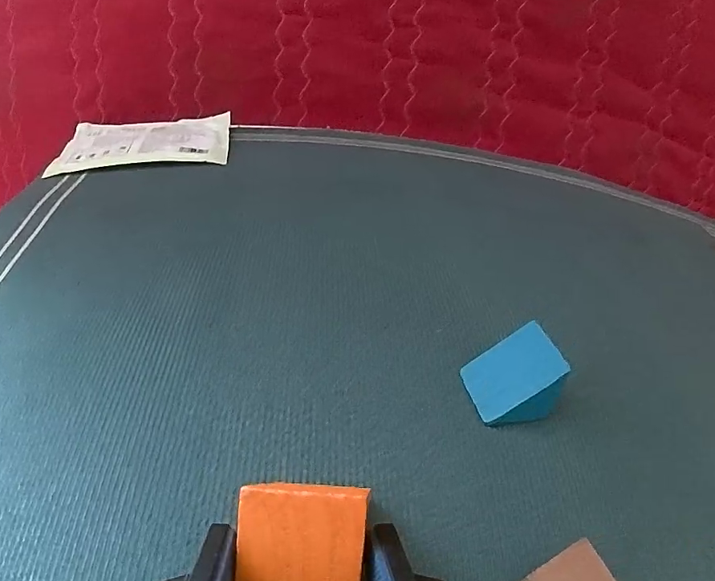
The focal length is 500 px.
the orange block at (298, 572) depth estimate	10 centimeters
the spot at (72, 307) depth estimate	20 centimeters
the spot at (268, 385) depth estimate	18 centimeters
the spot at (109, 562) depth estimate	11 centimeters
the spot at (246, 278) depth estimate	23 centimeters
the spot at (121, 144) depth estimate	36 centimeters
